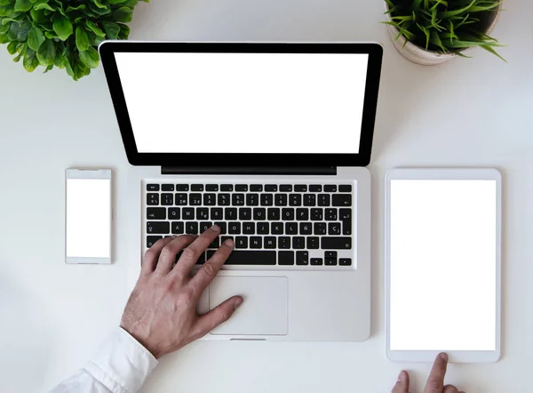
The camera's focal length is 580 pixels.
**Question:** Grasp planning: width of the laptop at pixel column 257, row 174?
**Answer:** ~369mm

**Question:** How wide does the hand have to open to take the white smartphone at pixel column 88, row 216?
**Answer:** ~63mm

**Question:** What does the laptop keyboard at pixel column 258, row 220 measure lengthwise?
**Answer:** ~270mm

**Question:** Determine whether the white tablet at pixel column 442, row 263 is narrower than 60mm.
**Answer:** no

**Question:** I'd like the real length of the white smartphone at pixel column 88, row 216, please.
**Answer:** ~127mm

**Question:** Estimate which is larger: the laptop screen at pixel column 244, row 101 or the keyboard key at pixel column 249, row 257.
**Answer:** the laptop screen

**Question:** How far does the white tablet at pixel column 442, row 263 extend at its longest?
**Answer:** ~256mm

